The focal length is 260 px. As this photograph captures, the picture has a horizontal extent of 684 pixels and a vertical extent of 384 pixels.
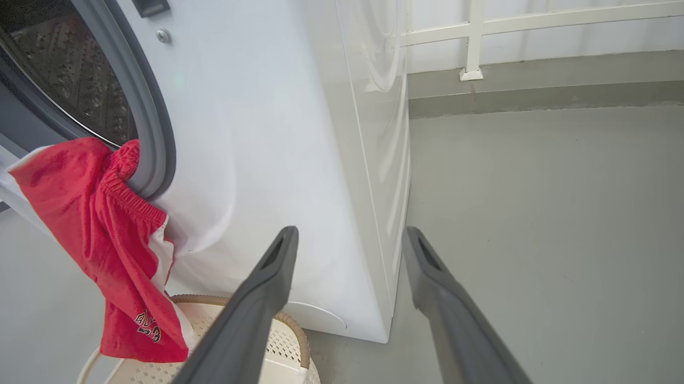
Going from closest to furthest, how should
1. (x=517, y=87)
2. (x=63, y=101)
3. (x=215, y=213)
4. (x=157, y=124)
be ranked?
(x=157, y=124)
(x=215, y=213)
(x=63, y=101)
(x=517, y=87)

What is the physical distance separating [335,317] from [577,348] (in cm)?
34.4

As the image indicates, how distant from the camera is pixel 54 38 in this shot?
1.196 ft

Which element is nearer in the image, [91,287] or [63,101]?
[63,101]

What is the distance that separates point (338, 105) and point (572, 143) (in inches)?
31.49

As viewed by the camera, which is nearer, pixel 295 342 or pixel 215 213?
pixel 215 213

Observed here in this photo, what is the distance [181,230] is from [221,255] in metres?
0.063

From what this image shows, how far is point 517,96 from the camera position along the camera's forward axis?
798mm

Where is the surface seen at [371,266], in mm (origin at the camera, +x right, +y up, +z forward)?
(30, -71, 263)

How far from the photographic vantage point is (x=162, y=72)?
17.6 centimetres

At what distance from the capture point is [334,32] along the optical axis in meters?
0.148

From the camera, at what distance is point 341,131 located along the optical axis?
167 millimetres

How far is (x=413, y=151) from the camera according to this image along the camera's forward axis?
0.780 m

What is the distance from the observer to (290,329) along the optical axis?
0.336m

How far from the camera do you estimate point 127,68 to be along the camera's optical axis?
0.178 meters

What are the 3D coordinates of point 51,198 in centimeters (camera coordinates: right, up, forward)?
(-32.9, -0.3, 28.3)

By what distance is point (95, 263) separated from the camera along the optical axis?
0.288 m

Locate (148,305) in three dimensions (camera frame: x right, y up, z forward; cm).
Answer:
(-24.2, -13.8, 32.4)

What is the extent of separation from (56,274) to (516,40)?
1678 millimetres

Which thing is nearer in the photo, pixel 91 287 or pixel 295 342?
pixel 295 342

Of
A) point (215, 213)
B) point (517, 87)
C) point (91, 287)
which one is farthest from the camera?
point (517, 87)

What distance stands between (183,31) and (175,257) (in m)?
0.295

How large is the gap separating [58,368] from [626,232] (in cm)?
115.5
